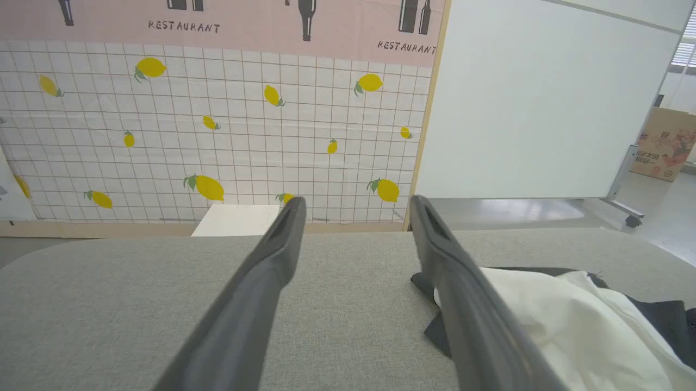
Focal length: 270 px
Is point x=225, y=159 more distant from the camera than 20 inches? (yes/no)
Yes
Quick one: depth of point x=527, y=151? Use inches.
45.4 inches
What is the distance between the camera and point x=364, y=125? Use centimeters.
82.8 centimeters
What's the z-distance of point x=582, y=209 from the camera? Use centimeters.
137.3 centimeters
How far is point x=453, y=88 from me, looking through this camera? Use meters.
0.993 meters
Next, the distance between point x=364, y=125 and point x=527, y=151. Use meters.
0.809 meters
